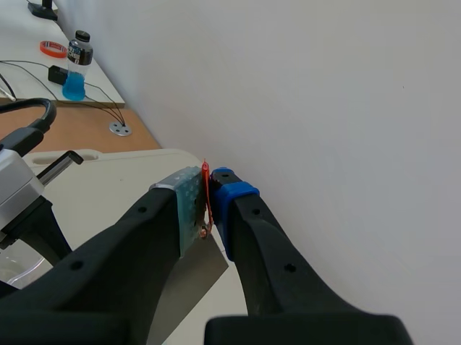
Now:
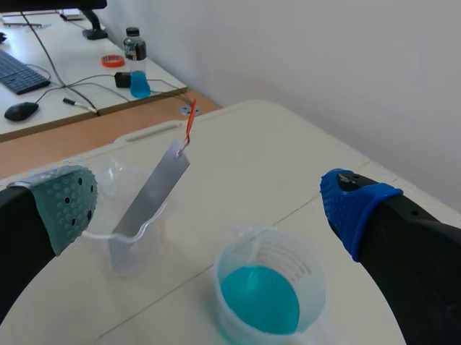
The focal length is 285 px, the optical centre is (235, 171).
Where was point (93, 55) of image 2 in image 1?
[33, 35]
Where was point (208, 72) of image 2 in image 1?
[149, 99]
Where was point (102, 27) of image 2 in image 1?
[53, 7]
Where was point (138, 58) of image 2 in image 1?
[81, 62]
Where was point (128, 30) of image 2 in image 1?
[78, 33]
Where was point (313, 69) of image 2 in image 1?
[238, 136]
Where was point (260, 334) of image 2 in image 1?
out of view
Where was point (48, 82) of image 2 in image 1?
out of view
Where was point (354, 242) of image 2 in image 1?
on the gripper
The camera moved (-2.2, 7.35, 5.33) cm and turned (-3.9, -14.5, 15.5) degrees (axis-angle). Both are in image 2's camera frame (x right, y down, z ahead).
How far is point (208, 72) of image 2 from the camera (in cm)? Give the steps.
Same point in image 1: (149, 99)
Lens distortion: small
Without the rotation = (149, 99) rotated by (3.9, 14.5, -15.5) degrees = (204, 98)
Shift in y = 98 - 72 = 26 px
Pixels from centre = 98 - 171 = -73 px
Depth = (focal length * move down - pixels from centre * move ahead) / shift = (285 * 7.35 - (-73) * 5.33) / 26 = (2094.75 - (-389.09)) / 26 = 2483.84 / 26 = 95.5 cm
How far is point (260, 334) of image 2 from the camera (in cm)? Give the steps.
Same point in image 1: out of view, so can't triangulate
Depth ~ 19.7 cm
